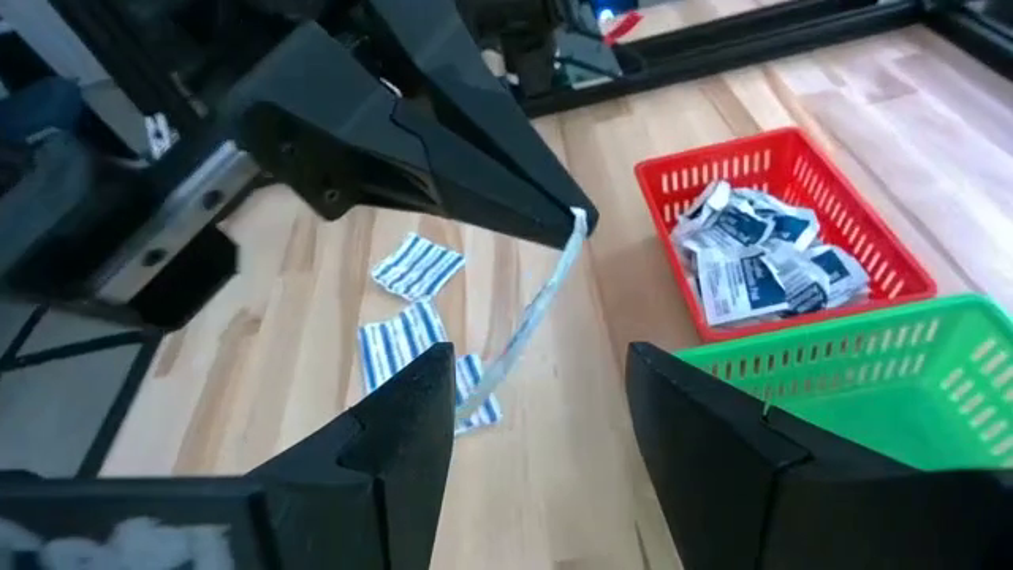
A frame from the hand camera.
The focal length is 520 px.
Prompt: From this vantage point, how far off is the striped packet at column 413, row 274? Round it.
Response: Estimated at 0.42 m.

Prompt: What's the striped packet at column 413, row 274's width? Round it.
Response: roughly 0.06 m

